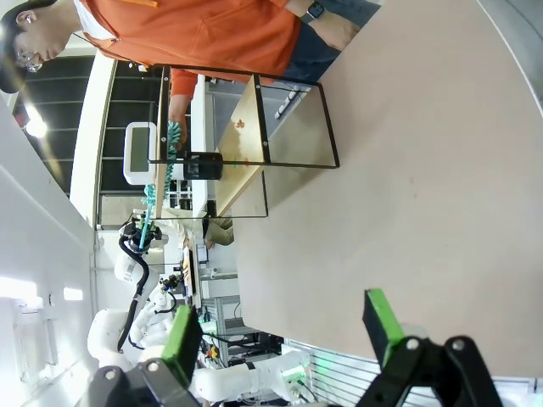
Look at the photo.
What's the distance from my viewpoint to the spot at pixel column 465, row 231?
333 millimeters

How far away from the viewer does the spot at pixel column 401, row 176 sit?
440 millimeters

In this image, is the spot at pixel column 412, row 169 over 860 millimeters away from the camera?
No

